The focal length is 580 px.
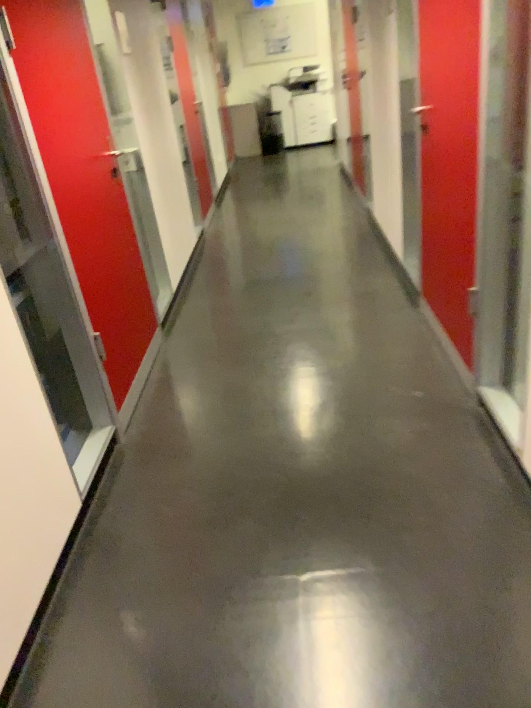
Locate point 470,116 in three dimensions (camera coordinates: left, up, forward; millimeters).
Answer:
(-743, 831, 2105)

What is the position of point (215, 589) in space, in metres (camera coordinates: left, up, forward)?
(0.14, -0.72, 1.72)

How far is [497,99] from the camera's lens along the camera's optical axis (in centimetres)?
185

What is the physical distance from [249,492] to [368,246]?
9.07 ft

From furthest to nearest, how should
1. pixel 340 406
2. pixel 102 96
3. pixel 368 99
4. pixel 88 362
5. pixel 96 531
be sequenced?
pixel 368 99 > pixel 102 96 > pixel 340 406 > pixel 88 362 > pixel 96 531

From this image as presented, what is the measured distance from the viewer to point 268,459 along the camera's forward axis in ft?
7.40

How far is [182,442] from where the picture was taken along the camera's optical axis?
7.98 feet

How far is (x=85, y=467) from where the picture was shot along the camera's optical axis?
210 centimetres

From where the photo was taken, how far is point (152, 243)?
11.1 feet

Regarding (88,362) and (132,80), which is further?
(132,80)

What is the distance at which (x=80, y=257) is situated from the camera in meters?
2.19

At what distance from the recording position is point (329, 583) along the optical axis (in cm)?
168

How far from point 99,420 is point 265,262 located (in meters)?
2.28

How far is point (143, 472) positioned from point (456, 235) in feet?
5.34

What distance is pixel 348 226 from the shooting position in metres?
4.93

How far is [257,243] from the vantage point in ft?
15.8

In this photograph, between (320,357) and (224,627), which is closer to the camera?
(224,627)

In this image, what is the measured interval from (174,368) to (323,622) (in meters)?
1.70

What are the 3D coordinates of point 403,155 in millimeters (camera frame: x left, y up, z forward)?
(-848, 1163, 3545)

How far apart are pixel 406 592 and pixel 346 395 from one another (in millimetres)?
1064

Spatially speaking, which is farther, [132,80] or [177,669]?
[132,80]

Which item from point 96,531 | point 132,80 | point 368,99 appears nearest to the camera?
point 96,531

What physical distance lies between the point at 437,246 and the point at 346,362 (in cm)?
71
